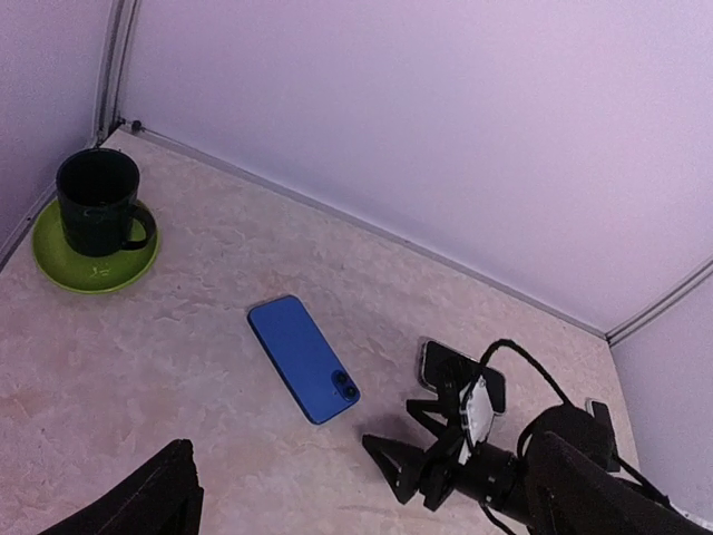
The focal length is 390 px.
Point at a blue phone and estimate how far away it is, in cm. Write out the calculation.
Location: (323, 389)
Edge pixels: (268, 303), (338, 413)
Apparent size = √((338 - 268)² + (413 - 303)²) = 130 px
True size ≈ 14.5 cm
Depth = focal length · true size / apparent size = 390 · 14.5 / 130 = 43.5 cm
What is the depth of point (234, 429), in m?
0.342
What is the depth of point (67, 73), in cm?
32.9
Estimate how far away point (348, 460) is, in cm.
37.7
